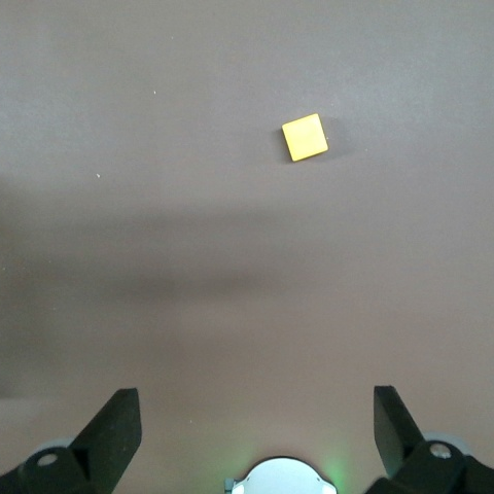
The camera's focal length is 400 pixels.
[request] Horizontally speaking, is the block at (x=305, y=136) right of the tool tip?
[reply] Yes.
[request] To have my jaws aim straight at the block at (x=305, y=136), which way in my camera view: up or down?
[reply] up
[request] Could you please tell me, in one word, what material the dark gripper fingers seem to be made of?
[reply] Plastic
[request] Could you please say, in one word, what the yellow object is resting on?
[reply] Surface
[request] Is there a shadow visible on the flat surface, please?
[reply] Yes, there are shadows on the surface.
